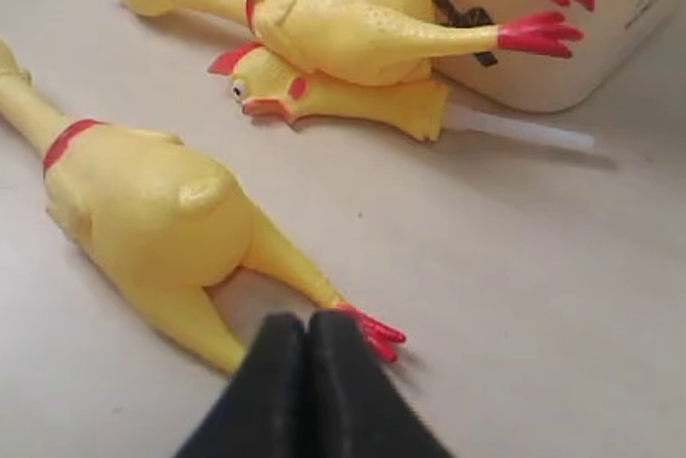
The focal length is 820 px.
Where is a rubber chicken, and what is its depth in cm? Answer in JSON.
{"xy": [155, 212], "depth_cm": 41.1}
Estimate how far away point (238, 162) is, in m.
0.532
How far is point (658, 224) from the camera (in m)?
0.492
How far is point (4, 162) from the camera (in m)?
0.535
